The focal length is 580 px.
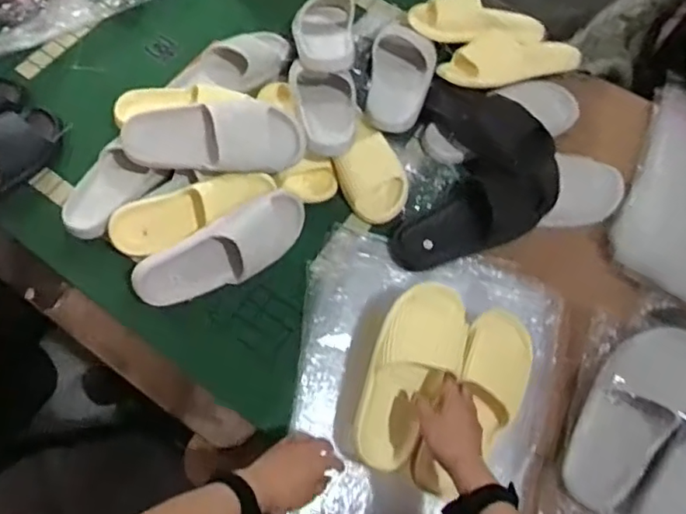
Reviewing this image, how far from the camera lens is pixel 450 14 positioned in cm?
97.4

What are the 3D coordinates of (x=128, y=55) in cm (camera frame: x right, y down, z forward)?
(-38.1, -35.9, 101.2)

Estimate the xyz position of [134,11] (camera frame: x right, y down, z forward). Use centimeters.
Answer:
(-37.2, -44.0, 101.8)

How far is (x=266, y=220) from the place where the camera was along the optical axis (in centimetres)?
81.4

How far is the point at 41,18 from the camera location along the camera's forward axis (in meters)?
1.002

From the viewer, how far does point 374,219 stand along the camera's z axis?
34.55 inches

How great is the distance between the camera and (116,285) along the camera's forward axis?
34.58 inches

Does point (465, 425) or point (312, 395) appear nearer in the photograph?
point (465, 425)

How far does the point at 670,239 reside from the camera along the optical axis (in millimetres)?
1264

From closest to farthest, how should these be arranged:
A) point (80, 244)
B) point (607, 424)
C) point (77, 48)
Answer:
point (607, 424), point (80, 244), point (77, 48)

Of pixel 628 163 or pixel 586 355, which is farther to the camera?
pixel 628 163

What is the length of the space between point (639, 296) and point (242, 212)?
572 mm

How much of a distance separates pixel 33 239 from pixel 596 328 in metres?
0.837

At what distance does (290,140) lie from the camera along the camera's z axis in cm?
83.7

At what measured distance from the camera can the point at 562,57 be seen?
1.002 meters

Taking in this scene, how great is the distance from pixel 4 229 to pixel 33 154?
0.126m

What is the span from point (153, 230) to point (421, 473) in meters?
0.492

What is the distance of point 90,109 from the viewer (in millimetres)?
978

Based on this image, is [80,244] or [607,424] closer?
[607,424]

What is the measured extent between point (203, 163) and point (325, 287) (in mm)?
250

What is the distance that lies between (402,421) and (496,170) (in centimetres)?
42.8

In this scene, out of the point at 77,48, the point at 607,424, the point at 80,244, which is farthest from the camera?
the point at 77,48

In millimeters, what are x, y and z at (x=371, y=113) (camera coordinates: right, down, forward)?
(44, -221, 901)
